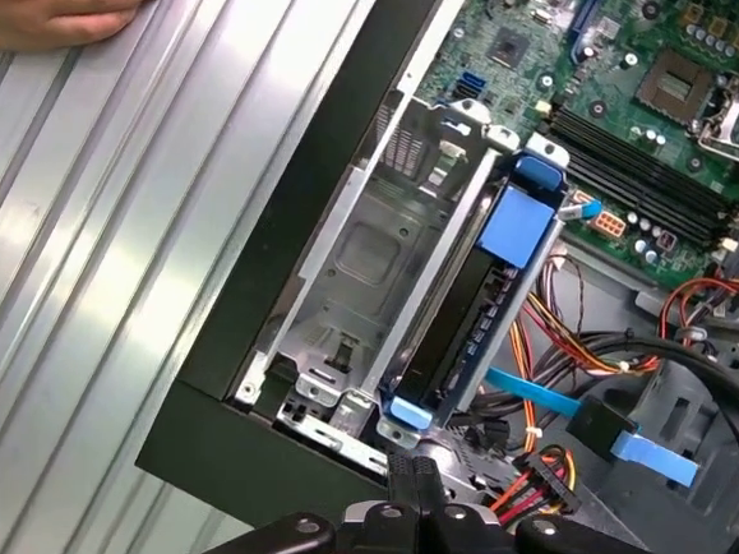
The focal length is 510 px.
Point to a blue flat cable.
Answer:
(572, 409)

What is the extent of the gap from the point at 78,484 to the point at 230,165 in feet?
0.828

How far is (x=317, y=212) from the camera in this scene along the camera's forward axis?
0.588 feet

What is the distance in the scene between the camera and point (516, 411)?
0.283 metres

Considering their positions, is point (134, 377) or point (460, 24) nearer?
point (460, 24)

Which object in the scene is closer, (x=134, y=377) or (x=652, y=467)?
(x=652, y=467)

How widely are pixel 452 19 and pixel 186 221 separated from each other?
0.240m

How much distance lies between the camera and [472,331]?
20.0 centimetres

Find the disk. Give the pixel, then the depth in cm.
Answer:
[516, 224], 19.5 cm

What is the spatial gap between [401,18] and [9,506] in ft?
1.354

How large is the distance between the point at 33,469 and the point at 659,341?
1.396 ft

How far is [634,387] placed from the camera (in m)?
0.343

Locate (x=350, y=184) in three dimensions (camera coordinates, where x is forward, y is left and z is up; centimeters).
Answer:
(18.5, 0.7, 3.4)

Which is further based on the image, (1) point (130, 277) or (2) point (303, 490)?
(1) point (130, 277)

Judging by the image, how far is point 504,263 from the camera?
20.1 cm

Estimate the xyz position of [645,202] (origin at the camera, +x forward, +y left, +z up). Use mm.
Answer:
(329, -183, 49)

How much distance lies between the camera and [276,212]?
17.9cm

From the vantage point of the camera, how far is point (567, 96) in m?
0.335

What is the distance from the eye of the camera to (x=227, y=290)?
179 millimetres
